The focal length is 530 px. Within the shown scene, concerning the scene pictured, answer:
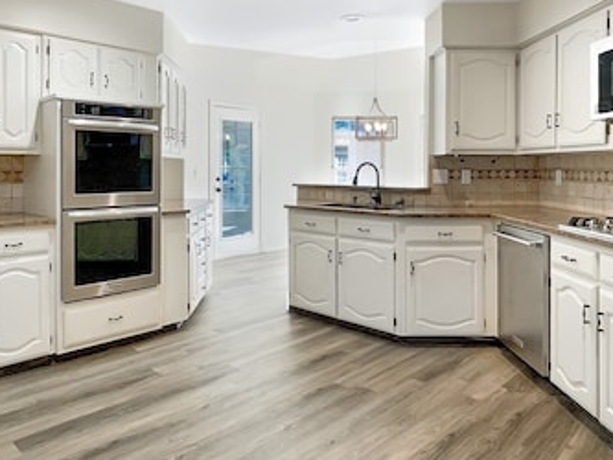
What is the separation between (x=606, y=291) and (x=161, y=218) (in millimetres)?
2693

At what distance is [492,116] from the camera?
386cm

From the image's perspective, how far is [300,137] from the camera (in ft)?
23.6

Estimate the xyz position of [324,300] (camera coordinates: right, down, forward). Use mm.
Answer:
(131, 525, 4111)

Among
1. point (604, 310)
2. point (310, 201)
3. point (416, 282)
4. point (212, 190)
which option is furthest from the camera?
point (212, 190)

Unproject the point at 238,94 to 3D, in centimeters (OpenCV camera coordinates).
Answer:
(-87, -172, 646)

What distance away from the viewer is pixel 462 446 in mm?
2431

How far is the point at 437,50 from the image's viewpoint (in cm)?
398

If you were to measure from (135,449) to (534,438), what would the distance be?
5.82 ft

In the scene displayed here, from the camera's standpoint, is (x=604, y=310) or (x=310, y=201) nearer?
(x=604, y=310)

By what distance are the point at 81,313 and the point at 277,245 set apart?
4.00 m

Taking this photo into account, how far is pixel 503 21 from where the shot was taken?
3.81 metres

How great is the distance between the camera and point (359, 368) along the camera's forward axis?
3.28 meters

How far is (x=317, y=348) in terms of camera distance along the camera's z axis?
142 inches

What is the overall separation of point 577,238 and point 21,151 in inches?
127

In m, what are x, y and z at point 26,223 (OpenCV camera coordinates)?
(-1.66, -0.05, 3.04)

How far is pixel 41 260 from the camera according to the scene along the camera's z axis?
10.3 feet

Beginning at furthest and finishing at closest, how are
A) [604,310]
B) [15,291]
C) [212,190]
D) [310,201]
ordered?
[212,190], [310,201], [15,291], [604,310]

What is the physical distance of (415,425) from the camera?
2600 millimetres

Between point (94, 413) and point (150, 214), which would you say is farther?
point (150, 214)

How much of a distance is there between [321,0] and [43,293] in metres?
2.83

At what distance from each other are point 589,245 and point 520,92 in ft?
5.52

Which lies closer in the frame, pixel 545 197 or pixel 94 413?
pixel 94 413
